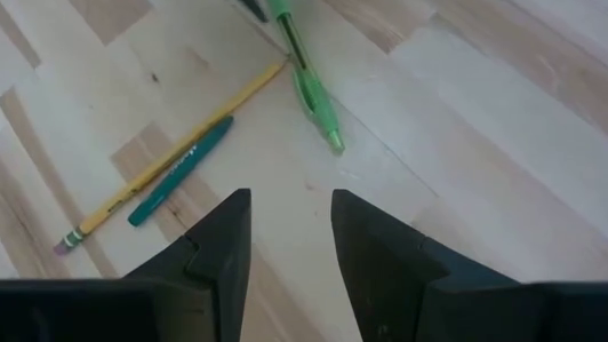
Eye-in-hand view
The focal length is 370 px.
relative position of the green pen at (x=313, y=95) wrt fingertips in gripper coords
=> right by 2.4 cm, up by 0.0 cm and forward by 13.2 cm
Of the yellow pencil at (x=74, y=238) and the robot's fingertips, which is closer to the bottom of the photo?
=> the yellow pencil at (x=74, y=238)
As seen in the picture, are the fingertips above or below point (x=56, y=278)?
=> above
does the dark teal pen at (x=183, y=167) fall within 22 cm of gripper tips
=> yes
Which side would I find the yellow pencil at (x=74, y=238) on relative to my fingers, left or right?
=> left
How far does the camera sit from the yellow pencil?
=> 23.2 cm
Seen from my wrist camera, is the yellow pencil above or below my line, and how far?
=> down by 8.4 cm
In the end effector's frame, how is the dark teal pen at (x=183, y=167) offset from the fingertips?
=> left by 5.7 cm, down by 4.1 cm and forward by 11.5 cm
